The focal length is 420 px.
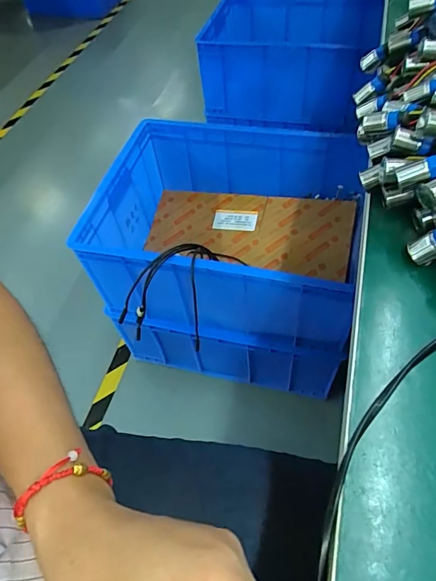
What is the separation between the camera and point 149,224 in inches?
40.20

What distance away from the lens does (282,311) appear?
77.0cm

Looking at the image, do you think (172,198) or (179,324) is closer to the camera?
(179,324)

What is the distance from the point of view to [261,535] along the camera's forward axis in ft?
1.18

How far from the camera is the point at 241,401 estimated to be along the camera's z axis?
1059 millimetres

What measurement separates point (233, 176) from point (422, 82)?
0.68 m

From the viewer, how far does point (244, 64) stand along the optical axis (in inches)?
49.41

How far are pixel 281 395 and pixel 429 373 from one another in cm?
80.1

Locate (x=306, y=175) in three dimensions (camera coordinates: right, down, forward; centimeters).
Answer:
(20.6, -26.8, 97.3)

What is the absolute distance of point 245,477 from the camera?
40.8 cm

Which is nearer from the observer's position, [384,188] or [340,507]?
[340,507]

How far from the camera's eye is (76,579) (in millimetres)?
191

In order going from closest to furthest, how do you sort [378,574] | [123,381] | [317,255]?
[378,574], [317,255], [123,381]

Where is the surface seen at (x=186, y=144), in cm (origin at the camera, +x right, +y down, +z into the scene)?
(-7.6, -34.9, 99.4)

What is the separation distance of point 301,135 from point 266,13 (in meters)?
0.84

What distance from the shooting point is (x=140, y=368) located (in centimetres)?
108.7

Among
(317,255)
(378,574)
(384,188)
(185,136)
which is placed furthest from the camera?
(185,136)

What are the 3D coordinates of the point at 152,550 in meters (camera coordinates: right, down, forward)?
(-0.030, 0.120, 0.194)

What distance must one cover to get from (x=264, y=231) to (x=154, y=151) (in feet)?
1.14

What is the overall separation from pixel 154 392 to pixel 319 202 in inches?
24.46

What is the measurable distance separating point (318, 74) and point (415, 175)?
1107mm

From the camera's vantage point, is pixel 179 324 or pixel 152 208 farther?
pixel 152 208

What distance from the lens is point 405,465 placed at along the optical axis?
0.770 ft
